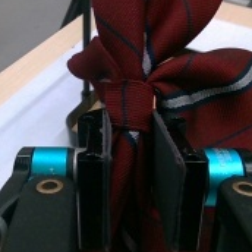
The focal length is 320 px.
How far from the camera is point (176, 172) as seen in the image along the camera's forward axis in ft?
0.247

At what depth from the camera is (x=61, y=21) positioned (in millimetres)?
1760

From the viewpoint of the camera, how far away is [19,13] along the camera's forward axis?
5.895 ft

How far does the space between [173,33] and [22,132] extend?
0.934 ft

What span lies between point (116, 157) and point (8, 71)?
408mm

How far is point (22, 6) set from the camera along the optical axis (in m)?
1.862

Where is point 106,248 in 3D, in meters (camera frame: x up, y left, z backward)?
(-0.032, 0.005, -0.082)

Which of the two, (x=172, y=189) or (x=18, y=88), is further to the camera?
(x=18, y=88)

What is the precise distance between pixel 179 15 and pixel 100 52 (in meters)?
0.026

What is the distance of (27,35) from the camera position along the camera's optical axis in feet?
5.382

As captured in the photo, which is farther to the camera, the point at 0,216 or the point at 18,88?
the point at 18,88

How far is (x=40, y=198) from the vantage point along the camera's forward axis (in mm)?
66

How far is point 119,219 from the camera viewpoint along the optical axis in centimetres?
9.5

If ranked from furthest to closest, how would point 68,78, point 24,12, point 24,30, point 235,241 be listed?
1. point 24,12
2. point 24,30
3. point 68,78
4. point 235,241

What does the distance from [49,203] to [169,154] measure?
32 mm

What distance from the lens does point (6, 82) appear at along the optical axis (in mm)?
431

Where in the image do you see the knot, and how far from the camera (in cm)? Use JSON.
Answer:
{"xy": [129, 103], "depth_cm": 9.1}

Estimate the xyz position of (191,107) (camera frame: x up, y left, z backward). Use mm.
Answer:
(6, -20, -102)
